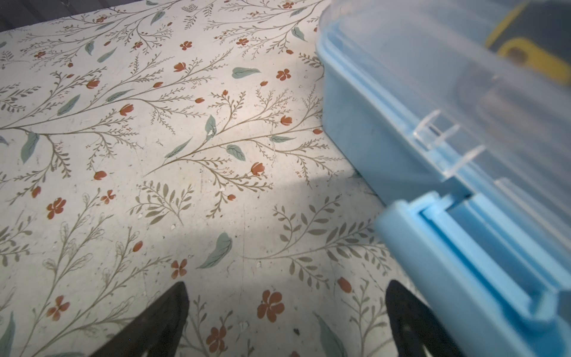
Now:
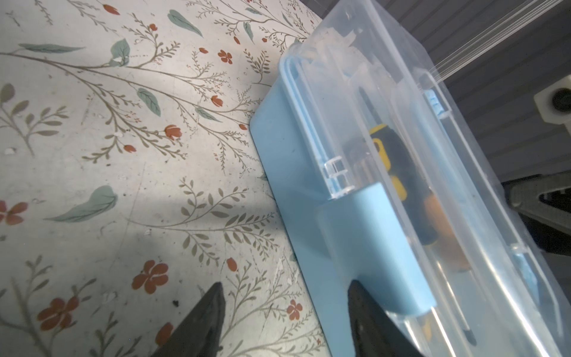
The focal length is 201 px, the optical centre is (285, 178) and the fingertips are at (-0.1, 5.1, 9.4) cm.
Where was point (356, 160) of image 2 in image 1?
[475, 98]
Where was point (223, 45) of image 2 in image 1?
[279, 66]
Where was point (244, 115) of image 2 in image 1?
[315, 119]
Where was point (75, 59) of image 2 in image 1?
[189, 149]
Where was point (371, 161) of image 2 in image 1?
[507, 87]
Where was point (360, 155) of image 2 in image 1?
[479, 89]
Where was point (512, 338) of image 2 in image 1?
out of view
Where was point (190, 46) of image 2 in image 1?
[253, 87]
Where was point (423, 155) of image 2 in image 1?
out of view
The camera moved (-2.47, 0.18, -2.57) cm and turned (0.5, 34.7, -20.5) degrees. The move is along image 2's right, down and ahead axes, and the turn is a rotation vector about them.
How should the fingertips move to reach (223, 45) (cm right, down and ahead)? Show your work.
In image 1: (279, 66)
Lens distortion: small, but non-square pixels can throw off triangulation
Depth by eye ≈ 21.9 cm
Right of the camera ≈ -6.9 cm
Down from the camera ≈ -13.5 cm
Offset = (right, down, depth) - fingertips = (-6.9, -13.5, 21.9) - (-0.1, 5.1, 9.4) = (-6.8, -18.6, 12.5) cm
Between the fingers? no
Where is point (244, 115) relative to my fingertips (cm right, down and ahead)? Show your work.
In image 1: (315, 119)
Lens distortion: small
Corrected for the turn = (315, 119) rotated by (-0.5, -34.7, 20.5) degrees = (210, 109)
Disparity in x = 210 - 244 = -34 px
Pixels from centre = 210 - 285 = -75 px
Depth = (focal length · move right - pixels from centre · move ahead) / disparity = (201 · (-2.47) - (-75) · (-2.57)) / (-34) = (-496.47 - 192.75) / (-34) = -689.22 / (-34) = 20.3 cm
Right of the camera ≈ -4.2 cm
Down from the camera ≈ -5.9 cm
Offset = (right, down, depth) - fingertips = (-4.2, -5.9, 20.3) - (-0.1, 5.1, 9.4) = (-4.1, -11.0, 10.9) cm
Between the fingers? no
